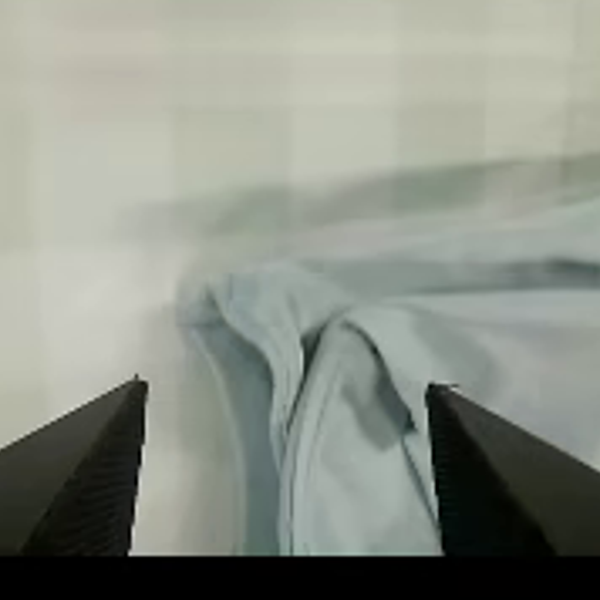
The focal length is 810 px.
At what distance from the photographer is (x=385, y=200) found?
0.875 feet

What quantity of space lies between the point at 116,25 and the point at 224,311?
0.289 ft

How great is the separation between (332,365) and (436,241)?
57 mm

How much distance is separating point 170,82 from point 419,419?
146mm

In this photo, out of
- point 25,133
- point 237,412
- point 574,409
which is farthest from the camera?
point 574,409

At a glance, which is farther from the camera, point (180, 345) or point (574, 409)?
point (574, 409)

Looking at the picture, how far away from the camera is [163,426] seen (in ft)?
0.82

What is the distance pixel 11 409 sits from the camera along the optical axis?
0.738ft

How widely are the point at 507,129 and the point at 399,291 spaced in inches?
2.71

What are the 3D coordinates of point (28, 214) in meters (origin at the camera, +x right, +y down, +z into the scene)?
(-0.072, -0.023, 0.214)

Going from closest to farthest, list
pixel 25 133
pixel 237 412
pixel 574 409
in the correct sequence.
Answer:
pixel 25 133, pixel 237 412, pixel 574 409

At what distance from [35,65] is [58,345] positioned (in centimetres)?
7.6

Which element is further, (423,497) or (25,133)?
(423,497)

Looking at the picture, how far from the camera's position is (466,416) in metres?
0.10

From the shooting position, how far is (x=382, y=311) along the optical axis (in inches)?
10.89

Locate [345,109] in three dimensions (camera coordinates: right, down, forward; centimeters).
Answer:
(1.4, -5.9, 25.1)

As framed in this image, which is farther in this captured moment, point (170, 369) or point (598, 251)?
point (598, 251)

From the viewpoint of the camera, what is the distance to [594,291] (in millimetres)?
323

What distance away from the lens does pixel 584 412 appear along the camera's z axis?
338 millimetres

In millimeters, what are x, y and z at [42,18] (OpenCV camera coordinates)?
(-65, -72, 204)

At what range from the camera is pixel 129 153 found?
223 millimetres

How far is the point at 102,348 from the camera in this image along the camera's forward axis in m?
0.23

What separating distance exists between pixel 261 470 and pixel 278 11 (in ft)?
0.47
